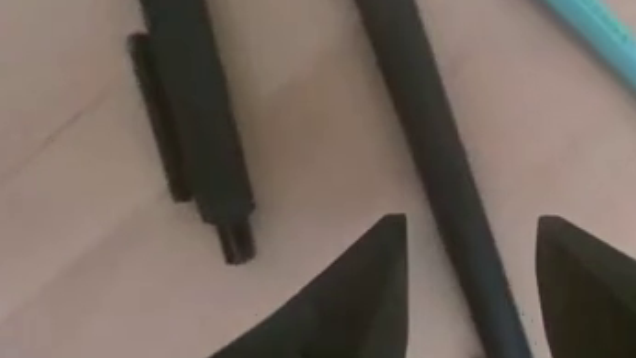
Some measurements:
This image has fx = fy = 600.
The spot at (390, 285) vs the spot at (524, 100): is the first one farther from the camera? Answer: no
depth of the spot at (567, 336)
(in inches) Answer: roughly 3.0 in
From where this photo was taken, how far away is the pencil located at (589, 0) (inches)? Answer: roughly 4.1 in
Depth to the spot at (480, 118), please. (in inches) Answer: roughly 4.4 in
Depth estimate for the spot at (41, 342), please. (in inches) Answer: roughly 4.5 in
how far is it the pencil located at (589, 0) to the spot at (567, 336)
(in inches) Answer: roughly 2.5 in
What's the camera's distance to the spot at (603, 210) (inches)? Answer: roughly 4.9 in
